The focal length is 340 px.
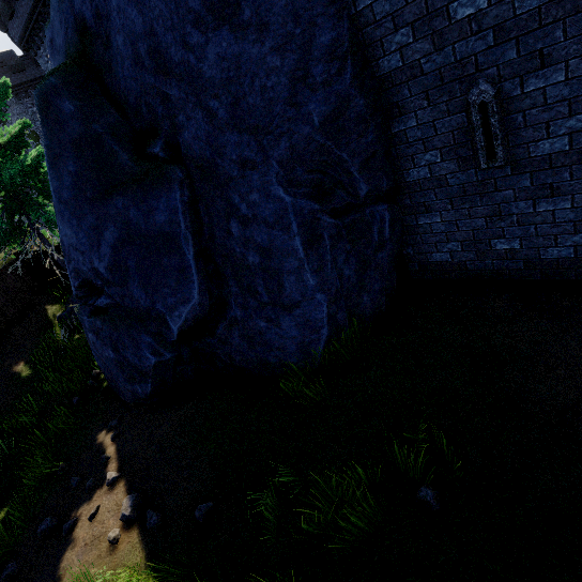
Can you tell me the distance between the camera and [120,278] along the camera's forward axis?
584 cm

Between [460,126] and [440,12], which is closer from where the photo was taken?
[440,12]

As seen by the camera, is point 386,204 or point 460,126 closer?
point 460,126

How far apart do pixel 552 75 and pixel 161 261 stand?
5544 millimetres

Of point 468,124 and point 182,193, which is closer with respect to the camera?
point 468,124

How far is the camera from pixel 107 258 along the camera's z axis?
19.2ft

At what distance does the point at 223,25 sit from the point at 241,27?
0.90ft

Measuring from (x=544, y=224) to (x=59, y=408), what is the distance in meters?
10.5

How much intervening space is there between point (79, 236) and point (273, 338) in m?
3.94

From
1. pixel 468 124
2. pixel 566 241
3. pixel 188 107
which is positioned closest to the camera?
pixel 468 124

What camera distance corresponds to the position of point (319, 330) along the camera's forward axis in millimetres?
5401

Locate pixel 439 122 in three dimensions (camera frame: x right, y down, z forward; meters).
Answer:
(1.88, -2.16, 4.43)

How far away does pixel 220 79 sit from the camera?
4.67 metres

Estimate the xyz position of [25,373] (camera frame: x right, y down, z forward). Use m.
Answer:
(-7.51, 2.33, 9.32)

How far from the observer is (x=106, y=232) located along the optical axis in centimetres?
579

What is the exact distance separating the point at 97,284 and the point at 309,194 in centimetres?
420

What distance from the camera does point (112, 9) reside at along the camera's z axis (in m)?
5.32

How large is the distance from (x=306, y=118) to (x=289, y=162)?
2.00ft

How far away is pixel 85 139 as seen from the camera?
18.6 ft

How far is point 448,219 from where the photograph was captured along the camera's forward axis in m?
5.26

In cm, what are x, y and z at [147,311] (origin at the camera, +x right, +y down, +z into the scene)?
(-254, 36, 587)

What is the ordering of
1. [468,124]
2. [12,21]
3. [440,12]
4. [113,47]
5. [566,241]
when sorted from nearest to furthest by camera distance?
[440,12], [468,124], [566,241], [113,47], [12,21]

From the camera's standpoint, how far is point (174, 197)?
539 centimetres
